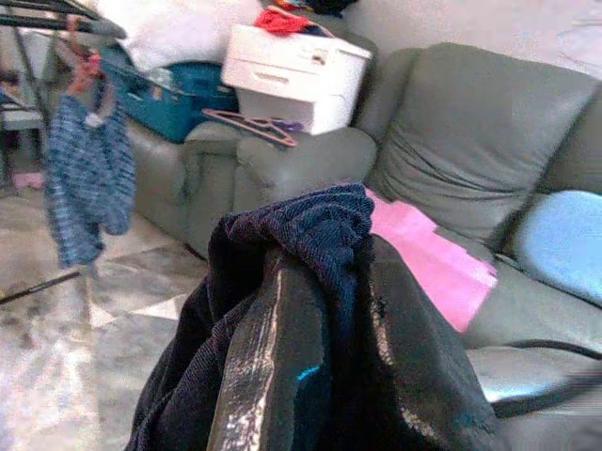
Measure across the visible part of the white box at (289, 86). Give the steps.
Real size ≈ 25.7 cm
Opposite edges: (280, 119), (304, 34)
Size in the image = √((304 - 280)² + (119 - 34)²) = 88 px
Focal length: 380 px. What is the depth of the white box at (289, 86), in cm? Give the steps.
Distance from the camera = focal length · real size / size in the image = 380 · 25.7 / 88 = 111.0 cm
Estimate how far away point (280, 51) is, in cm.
112.5
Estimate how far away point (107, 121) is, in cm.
85.7
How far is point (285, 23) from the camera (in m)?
1.119
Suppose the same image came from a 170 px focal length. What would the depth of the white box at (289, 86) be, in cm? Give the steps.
Distance from the camera = focal length · real size / size in the image = 170 · 25.7 / 88 = 49.6 cm
